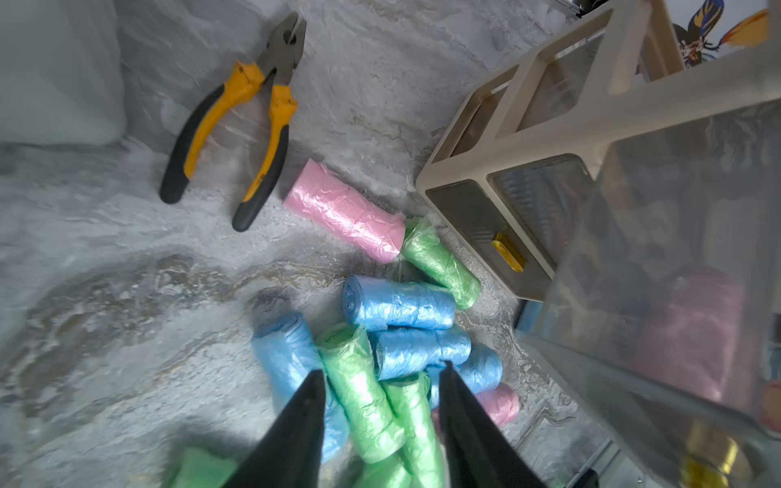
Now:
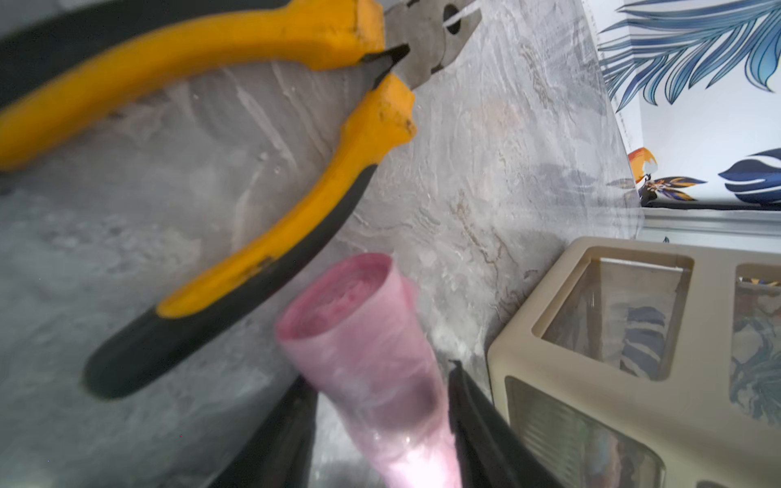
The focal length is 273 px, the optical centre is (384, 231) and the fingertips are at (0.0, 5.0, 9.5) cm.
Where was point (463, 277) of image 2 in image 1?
[378, 153]
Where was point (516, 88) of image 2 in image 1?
[363, 26]
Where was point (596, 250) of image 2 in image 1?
[483, 88]
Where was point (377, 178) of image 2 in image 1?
[297, 129]
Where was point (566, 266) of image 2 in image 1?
[459, 112]
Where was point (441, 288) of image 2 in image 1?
[364, 164]
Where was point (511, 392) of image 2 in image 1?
[435, 200]
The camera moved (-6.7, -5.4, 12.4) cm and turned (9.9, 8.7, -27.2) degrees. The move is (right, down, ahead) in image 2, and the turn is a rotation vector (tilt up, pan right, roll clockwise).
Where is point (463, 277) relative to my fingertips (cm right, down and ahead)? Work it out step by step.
In image 1: (378, 153)
Lens distortion: small
With the camera's turn undone = (378, 153) rotated by (-9.9, -8.7, 27.2) degrees = (363, 196)
Disparity in x = 363 - 463 = -100 px
Pixels from centre = 363 - 384 = -21 px
Depth = (focal length × move right - pixels from centre × move ahead) / disparity = (273 × (-6.7) - (-21) × 12.4) / (-100) = (-1829.1 - (-260.4)) / (-100) = -1568.7 / (-100) = 15.7 cm
Right of the camera ≈ 4.6 cm
Down from the camera ≈ 2.5 cm
Offset = (right, down, depth) - fingertips = (4.6, 2.5, 15.7) - (0.0, 5.0, 9.5) = (4.6, -2.5, 6.2) cm
Would closing now pinch that exact spot? no
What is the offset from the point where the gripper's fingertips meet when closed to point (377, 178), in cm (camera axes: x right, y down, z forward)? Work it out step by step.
In image 1: (297, 129)
Lens distortion: small, but non-square pixels can throw off triangulation
Depth ≈ 10.7 cm
Right of the camera ≈ -0.3 cm
Down from the camera ≈ -1.9 cm
Offset = (right, down, depth) - fingertips = (-0.3, -1.9, 10.7) - (0.0, 5.0, 9.5) = (-0.3, -6.9, 1.2) cm
Would closing now pinch that exact spot? no
